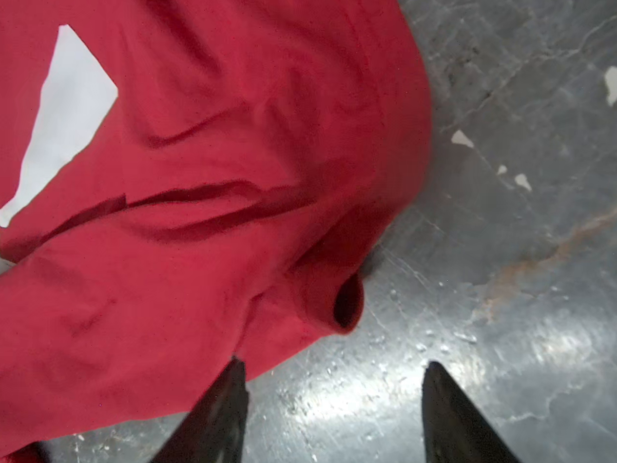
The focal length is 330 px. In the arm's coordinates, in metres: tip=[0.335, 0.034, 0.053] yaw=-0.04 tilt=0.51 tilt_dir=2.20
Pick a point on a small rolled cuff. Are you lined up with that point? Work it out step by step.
Small rolled cuff: at (346, 305)
Spot straight below the gripper: (361, 322)
Error right in the image ≈ -0.007 m
Error up in the image ≈ 0.004 m
Image right, in the arm's axes = (cos(yaw), sin(yaw)) = (cos(-0.04), sin(-0.04)) = (0.999, -0.040)
Image up, in the arm's axes = (-sin(yaw), cos(yaw)) = (0.040, 0.999)
Move = error right * image right + error up * image up = -0.007 * (0.999, -0.040) + 0.004 * (0.040, 0.999) = (-0.007, 0.004) m
Target = tip + move = (0.335, 0.034) + (-0.007, 0.004) = (0.328, 0.038) m
Length of the move = sqrt((-0.007)^2 + 0.004^2) = 0.008 m
Lined up (within 0.02 m)? 0.008 < 0.02, so yes
